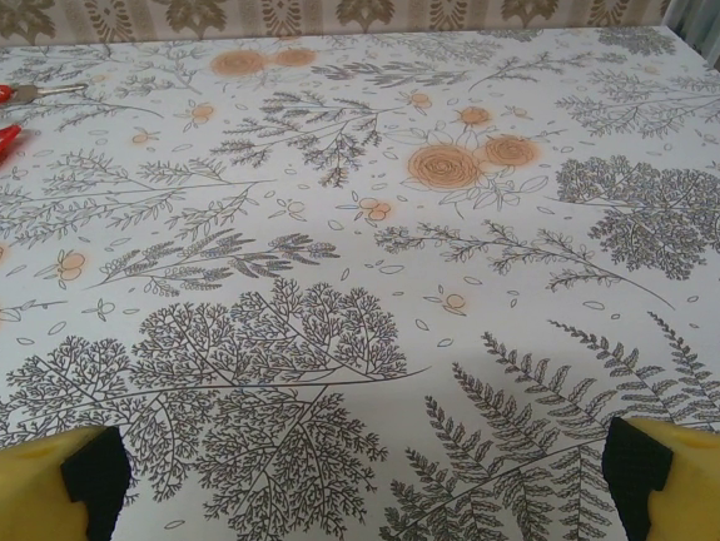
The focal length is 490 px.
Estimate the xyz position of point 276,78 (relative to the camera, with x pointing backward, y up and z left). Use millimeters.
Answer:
(-334, 133, 58)

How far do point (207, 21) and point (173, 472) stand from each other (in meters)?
0.37

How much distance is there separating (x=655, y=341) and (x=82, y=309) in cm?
23.7

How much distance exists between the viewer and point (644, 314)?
0.20 m

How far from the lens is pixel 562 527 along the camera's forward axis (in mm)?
152

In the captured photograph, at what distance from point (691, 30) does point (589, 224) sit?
0.994 ft

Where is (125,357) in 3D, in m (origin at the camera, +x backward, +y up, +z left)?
(-0.192, -0.034, 0.092)

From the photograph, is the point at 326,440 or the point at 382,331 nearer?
the point at 326,440

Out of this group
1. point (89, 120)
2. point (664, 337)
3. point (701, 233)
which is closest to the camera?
point (664, 337)

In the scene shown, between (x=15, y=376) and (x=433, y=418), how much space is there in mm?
160

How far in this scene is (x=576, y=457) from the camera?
166 millimetres

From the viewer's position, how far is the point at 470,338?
19.7 cm

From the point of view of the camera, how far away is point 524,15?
0.42m

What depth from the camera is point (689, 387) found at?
182 millimetres

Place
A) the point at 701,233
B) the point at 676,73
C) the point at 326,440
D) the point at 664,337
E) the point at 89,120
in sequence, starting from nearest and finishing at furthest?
1. the point at 326,440
2. the point at 664,337
3. the point at 701,233
4. the point at 89,120
5. the point at 676,73

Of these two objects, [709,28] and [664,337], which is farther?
[709,28]

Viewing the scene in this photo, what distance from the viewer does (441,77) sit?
13.15 inches

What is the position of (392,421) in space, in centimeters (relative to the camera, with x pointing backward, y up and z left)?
(-17.5, -5.3, -1.2)

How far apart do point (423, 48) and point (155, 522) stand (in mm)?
342

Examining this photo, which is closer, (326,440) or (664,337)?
(326,440)

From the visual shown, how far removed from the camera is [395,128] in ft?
0.96

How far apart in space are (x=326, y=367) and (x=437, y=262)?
7.2cm

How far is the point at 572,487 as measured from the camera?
0.16 m
